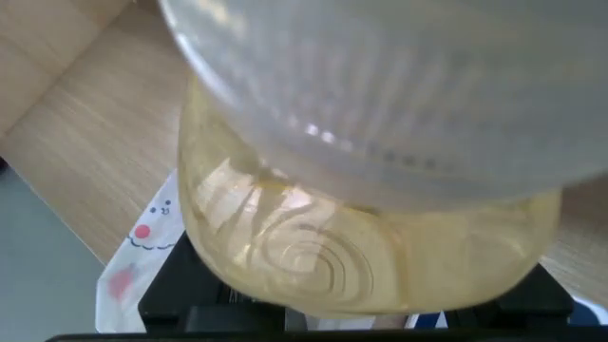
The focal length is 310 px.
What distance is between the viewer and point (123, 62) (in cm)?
50.9

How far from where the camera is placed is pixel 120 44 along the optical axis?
538 millimetres

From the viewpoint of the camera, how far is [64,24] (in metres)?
0.479

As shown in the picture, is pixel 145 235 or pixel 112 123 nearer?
pixel 145 235

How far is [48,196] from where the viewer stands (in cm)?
40.6

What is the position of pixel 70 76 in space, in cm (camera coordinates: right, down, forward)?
(-39.0, -15.9, 51.6)

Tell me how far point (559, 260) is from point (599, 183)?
3.10 inches

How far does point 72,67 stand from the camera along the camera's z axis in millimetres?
513

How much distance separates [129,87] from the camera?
0.472m

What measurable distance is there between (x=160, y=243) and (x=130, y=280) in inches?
1.40

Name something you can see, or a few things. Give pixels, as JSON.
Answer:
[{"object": "bottle", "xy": [361, 256]}]

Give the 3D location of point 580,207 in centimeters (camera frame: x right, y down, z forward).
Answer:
(23.6, 3.1, 26.2)

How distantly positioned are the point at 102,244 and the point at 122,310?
0.449 feet

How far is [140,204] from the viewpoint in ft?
1.197

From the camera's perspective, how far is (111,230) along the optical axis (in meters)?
0.357

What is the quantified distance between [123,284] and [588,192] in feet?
1.301

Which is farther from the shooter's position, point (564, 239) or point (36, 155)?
point (36, 155)

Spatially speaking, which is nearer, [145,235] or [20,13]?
[145,235]
